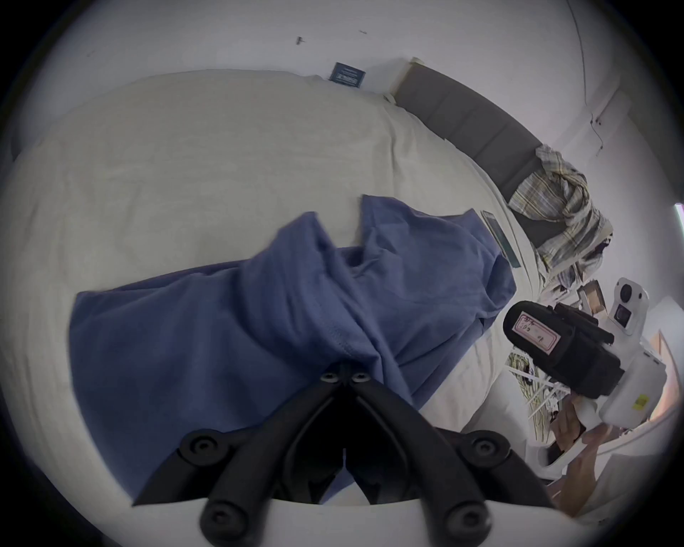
Judge whether the spot at 358,148 lies more than 140 mm away from the camera.
yep

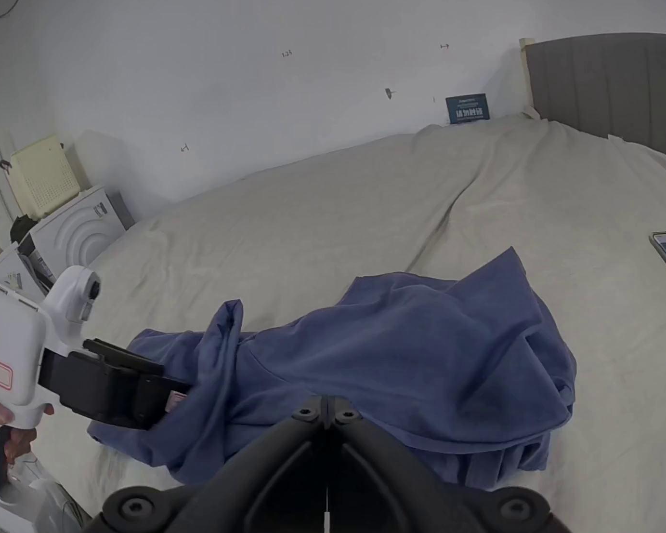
Judge whether the spot at 181,191 lies more than 530 mm away from the camera.
yep

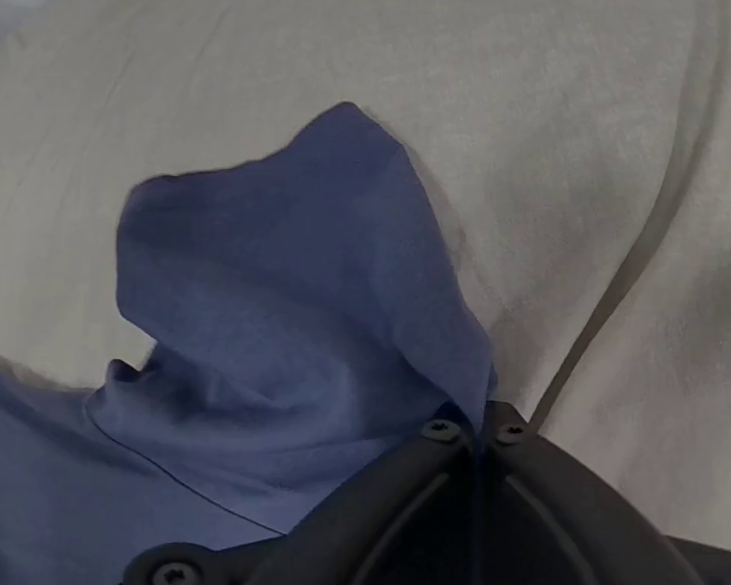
Judge whether the spot at 629,554 lies more than 90 mm away from the camera.
nope

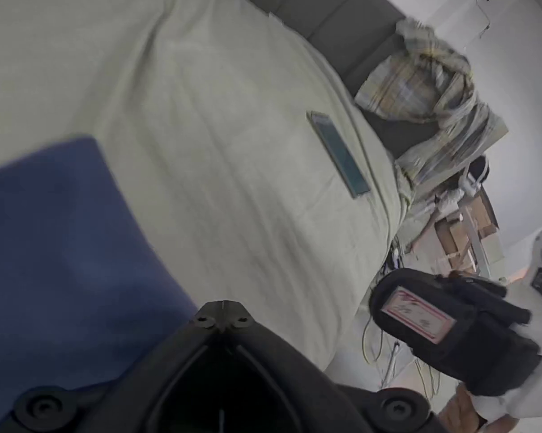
Judge whether the spot at 286,259 lies more than 100 mm away from the camera.
yep

